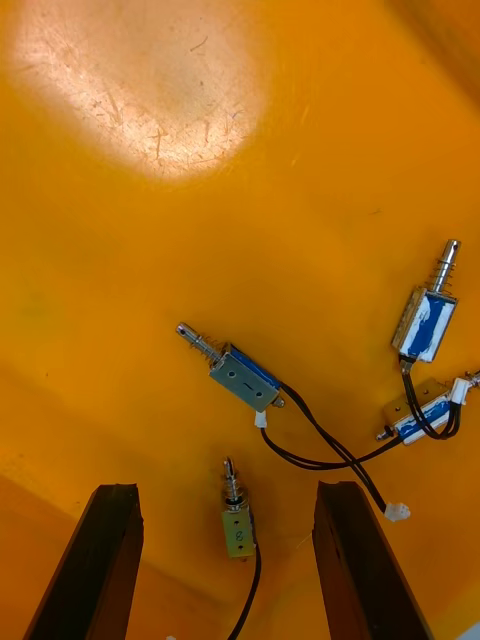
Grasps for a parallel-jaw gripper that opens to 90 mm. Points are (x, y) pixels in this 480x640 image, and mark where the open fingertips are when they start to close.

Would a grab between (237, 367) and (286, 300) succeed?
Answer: No

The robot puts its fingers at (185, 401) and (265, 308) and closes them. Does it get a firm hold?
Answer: Yes

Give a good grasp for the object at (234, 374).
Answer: [[216, 399], [268, 339]]

